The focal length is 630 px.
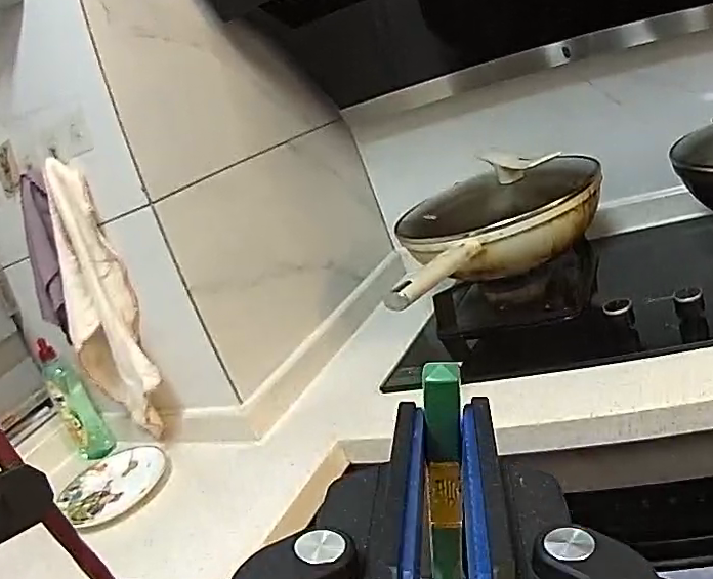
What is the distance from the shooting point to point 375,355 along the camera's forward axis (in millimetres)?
1008

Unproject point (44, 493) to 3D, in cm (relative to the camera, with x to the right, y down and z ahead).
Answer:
(-10.1, 6.4, 17.8)

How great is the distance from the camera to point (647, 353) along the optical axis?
694mm

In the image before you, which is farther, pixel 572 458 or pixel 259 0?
pixel 259 0

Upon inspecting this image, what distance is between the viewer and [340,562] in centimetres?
7.8

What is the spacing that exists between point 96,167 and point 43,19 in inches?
9.02

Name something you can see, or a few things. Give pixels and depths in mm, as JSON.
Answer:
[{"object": "green chopstick", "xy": [442, 398], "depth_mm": 121}]

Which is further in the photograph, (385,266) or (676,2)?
(385,266)

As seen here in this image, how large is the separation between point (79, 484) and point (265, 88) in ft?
2.363

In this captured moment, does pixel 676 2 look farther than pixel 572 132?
No

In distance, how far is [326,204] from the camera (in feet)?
3.792

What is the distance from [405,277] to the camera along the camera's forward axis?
4.350 feet

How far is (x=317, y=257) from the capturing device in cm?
109.8

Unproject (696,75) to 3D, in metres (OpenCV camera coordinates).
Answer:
(0.582, -0.374, 0.944)

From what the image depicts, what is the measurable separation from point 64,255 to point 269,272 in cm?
32.1

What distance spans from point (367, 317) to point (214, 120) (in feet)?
1.503

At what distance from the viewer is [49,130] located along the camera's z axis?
2.714ft

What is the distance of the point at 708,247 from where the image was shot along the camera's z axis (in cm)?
87.6
